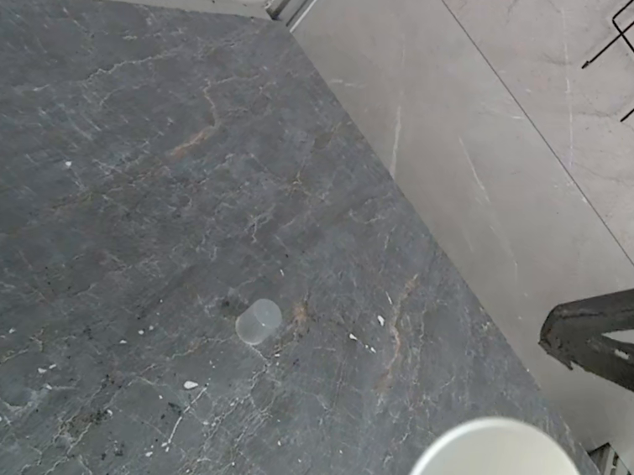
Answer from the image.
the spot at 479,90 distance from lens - 28.0 inches
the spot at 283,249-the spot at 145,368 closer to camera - the spot at 145,368
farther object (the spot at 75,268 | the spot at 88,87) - the spot at 88,87
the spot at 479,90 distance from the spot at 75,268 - 19.4 inches
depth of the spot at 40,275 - 16.9 inches
